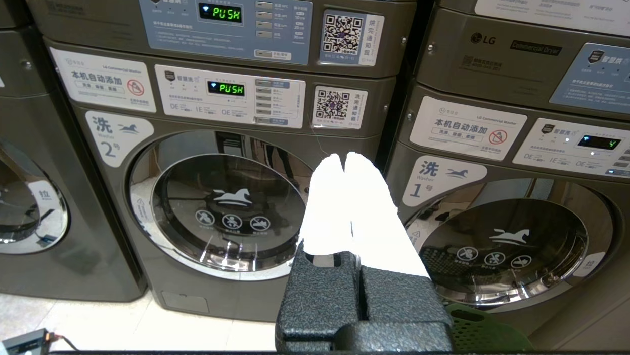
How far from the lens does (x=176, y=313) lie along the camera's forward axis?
1238 mm

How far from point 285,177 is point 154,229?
422 mm

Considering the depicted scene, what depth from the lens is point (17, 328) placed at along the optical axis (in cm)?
115.4

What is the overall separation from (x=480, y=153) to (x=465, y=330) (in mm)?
679

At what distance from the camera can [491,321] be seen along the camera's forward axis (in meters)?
1.014

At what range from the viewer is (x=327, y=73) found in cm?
60.0

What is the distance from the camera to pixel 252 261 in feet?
3.249

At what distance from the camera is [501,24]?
19.91 inches

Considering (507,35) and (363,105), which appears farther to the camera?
(363,105)

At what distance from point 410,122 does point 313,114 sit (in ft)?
0.634

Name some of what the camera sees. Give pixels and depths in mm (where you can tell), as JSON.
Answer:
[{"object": "cable", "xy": [65, 341]}, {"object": "green laundry basket", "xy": [488, 333], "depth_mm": 1039}]

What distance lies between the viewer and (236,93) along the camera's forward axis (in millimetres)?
629

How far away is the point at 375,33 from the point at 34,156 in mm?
828

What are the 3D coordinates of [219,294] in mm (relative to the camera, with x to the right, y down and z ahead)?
(-324, 397, 1119)

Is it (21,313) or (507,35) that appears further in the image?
(21,313)

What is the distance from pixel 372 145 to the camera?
0.721 metres

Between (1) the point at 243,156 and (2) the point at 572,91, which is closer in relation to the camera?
(2) the point at 572,91

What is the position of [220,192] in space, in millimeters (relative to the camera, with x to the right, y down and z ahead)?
(-236, 36, 828)
